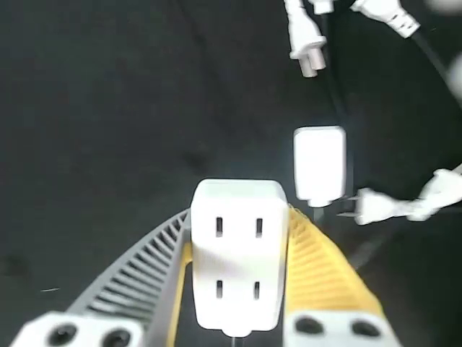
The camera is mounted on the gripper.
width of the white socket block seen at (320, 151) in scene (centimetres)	3.3
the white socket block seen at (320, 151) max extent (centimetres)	5.9
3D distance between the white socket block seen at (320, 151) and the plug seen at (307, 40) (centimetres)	7.4
